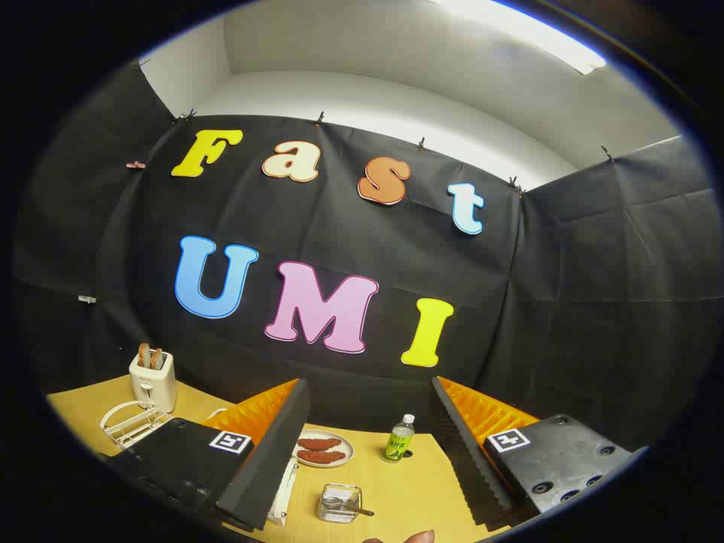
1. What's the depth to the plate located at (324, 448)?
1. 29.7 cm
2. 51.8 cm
2
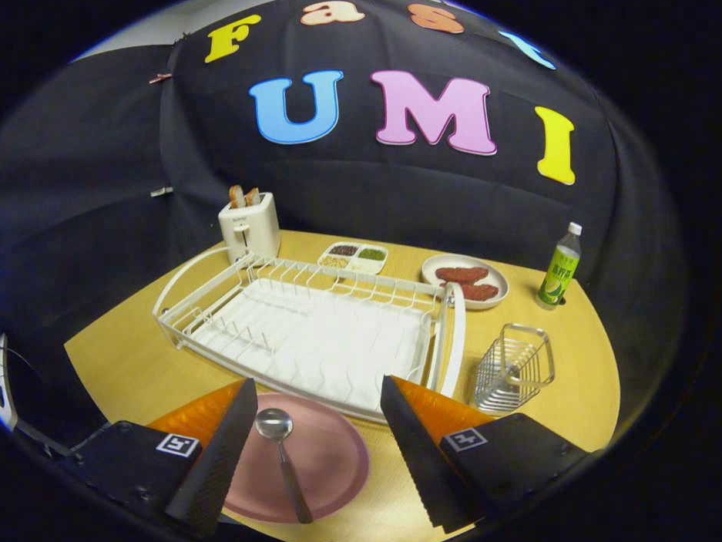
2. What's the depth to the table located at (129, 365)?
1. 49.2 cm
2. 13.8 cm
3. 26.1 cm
3
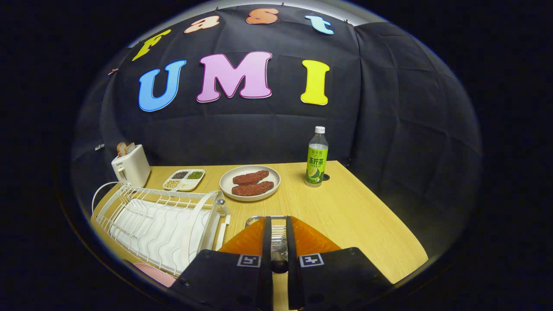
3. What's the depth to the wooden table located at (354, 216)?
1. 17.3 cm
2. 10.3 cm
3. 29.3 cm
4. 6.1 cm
3
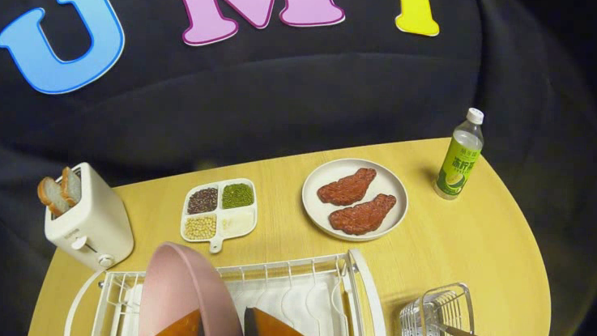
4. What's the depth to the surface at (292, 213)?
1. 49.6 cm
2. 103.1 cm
1
